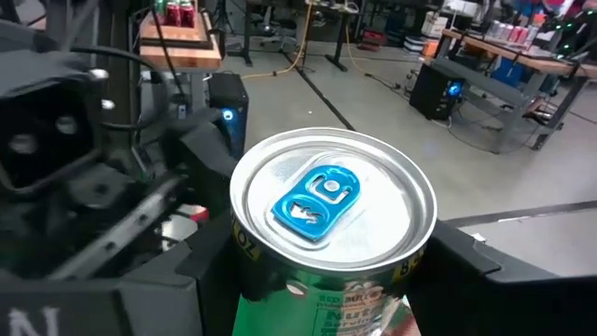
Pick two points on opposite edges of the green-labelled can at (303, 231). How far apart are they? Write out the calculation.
Real span ≈ 4.5 cm
Endpoints: (233, 231), (431, 231)
Span in pixels = 431 - 233 = 198 px
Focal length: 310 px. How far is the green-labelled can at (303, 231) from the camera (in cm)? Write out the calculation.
Depth = focal length · real span / span in pixels = 310 · 4.5 / 198 = 7.0 cm
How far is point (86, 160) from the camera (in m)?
0.15
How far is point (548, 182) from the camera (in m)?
2.52
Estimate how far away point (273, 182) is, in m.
0.08
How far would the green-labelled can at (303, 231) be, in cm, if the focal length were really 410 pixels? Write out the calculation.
Depth = focal length · real span / span in pixels = 410 · 4.5 / 198 = 9.3 cm
